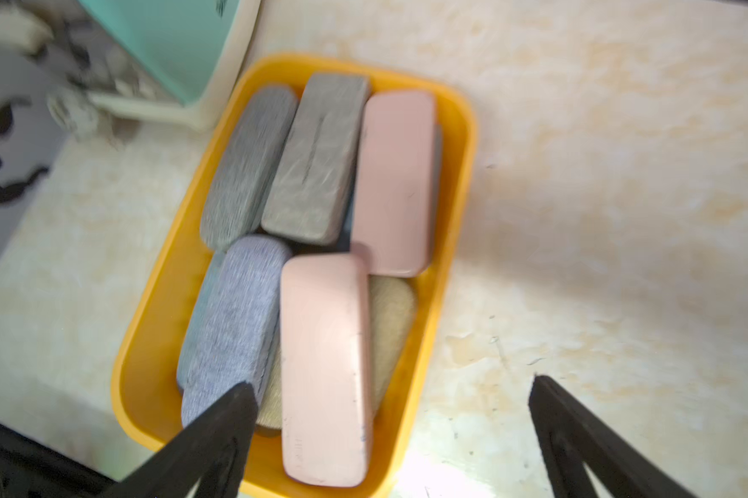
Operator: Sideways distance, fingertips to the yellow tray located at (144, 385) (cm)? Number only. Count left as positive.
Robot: +21.6
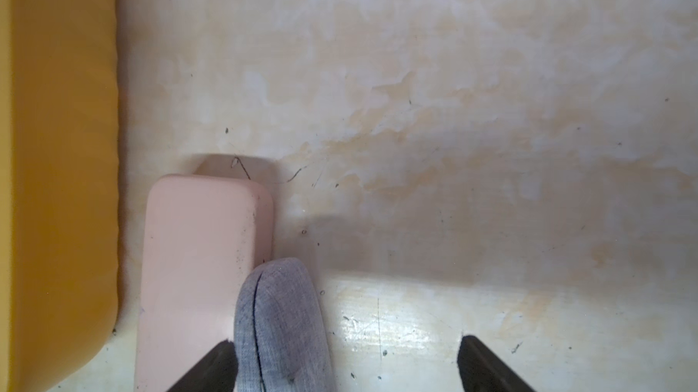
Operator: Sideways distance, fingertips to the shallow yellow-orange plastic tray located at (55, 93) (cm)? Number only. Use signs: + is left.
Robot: +15.7
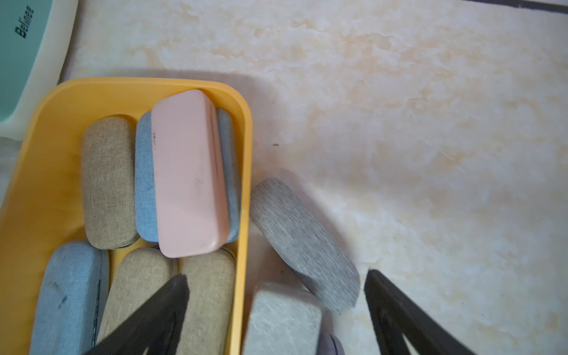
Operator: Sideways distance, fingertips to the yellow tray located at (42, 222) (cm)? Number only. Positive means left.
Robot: +27.3
